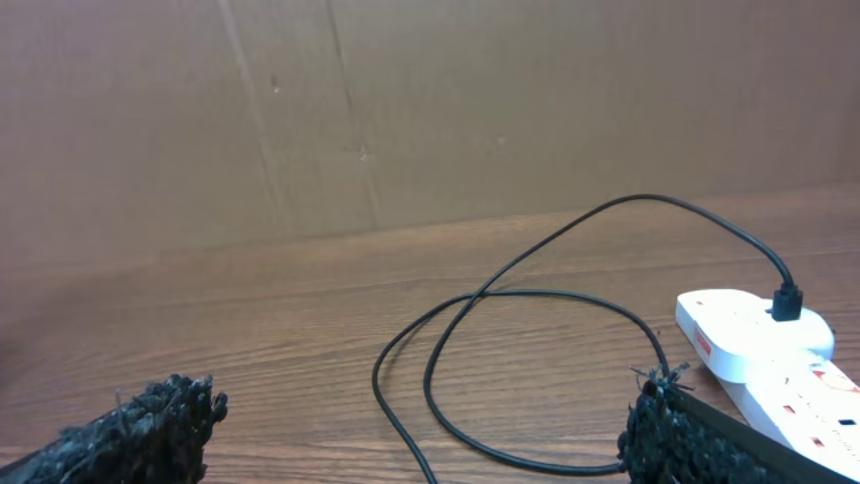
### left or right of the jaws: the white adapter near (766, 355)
Going by the photo, right.

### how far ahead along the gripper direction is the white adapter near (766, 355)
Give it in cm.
Looks like 14 cm.

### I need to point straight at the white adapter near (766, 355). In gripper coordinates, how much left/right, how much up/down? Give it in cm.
Go 21 cm to the right and 10 cm down.

